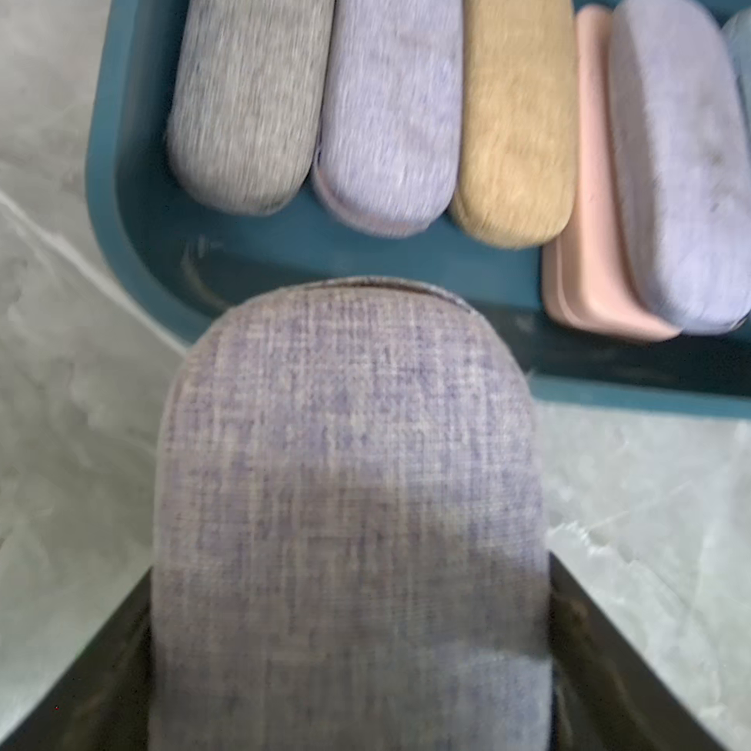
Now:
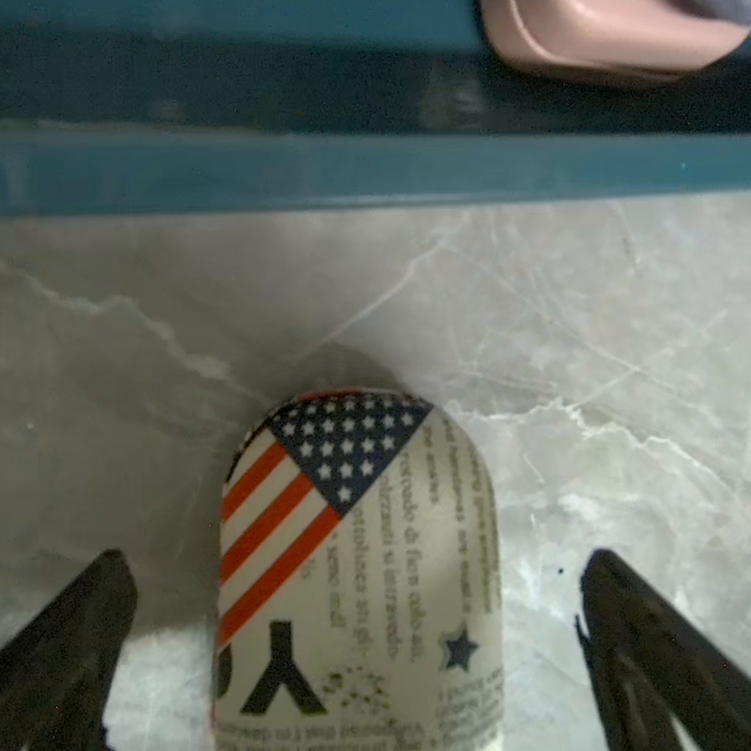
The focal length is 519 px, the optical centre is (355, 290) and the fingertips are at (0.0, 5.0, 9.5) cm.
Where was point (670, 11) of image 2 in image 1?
[641, 314]
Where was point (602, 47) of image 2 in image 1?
[606, 323]
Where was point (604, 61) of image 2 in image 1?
[607, 330]
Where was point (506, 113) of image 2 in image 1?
[551, 343]
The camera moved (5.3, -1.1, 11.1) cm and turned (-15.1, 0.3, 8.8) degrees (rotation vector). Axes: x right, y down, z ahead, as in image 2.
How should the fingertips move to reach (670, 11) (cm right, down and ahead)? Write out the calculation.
Match in image 1: (641, 314)
Lens distortion: small, but non-square pixels can throw off triangulation
Estimated depth ~ 12.6 cm
Right of the camera ~ 7.7 cm
Down from the camera ~ -6.3 cm
Offset = (right, down, depth) - fingertips = (7.7, -6.3, 12.6) - (0.0, 5.0, 9.5) = (7.7, -11.3, 3.1) cm
If I closed now, would that point be between the fingertips? no
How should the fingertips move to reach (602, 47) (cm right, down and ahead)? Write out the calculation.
Match in image 1: (606, 323)
Lens distortion: small, but non-square pixels can throw off triangulation
Estimated depth ~ 12.6 cm
Right of the camera ~ 6.0 cm
Down from the camera ~ -5.5 cm
Offset = (right, down, depth) - fingertips = (6.0, -5.5, 12.6) - (0.0, 5.0, 9.5) = (6.0, -10.5, 3.1) cm
If I closed now, would that point be between the fingertips? no
